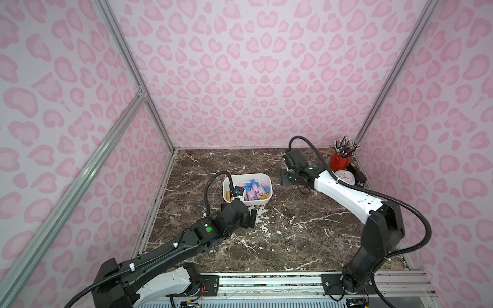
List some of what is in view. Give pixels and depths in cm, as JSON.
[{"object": "black object behind clock", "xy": [359, 177], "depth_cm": 103.1}, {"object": "red pen holder cup", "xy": [337, 163], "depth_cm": 105.5}, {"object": "aluminium base rail", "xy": [387, 285], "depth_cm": 76.1}, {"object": "bundle of pens", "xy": [345, 147], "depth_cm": 104.7}]
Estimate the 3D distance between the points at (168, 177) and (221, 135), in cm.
39.9
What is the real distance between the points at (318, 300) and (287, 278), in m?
0.13
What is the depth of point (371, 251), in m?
0.49
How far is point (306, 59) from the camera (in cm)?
88.2
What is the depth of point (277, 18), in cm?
76.8
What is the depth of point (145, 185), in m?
1.00
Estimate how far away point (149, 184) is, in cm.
104.9
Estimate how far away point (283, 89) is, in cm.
99.3
